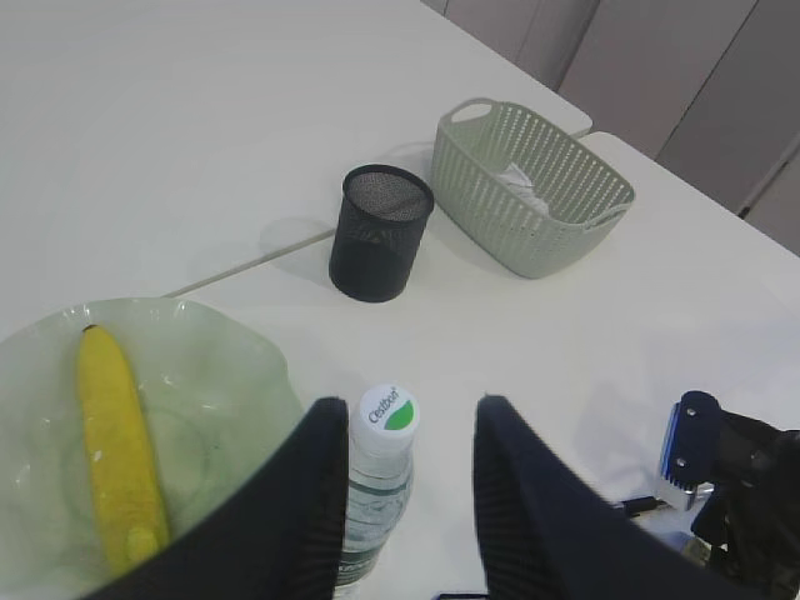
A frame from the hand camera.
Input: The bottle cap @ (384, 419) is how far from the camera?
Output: The camera is 0.291 m from the bottle cap @ (384, 419).
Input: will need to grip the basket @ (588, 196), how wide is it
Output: Maybe 0.217 m.
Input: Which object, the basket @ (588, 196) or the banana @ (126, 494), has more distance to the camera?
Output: The more distant is the basket.
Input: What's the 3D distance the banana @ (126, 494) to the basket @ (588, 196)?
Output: Close to 0.558 m.
